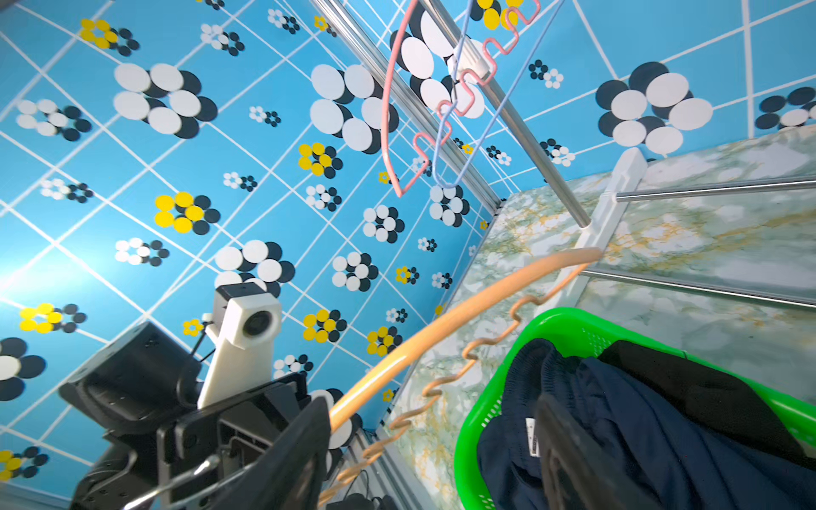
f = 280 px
Question: Is the gripper to the left of the green basket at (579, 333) in the image?
Answer: yes

Question: What's the forward offset of the green basket from the fingertips along the tool axis?
Answer: 24.0 cm

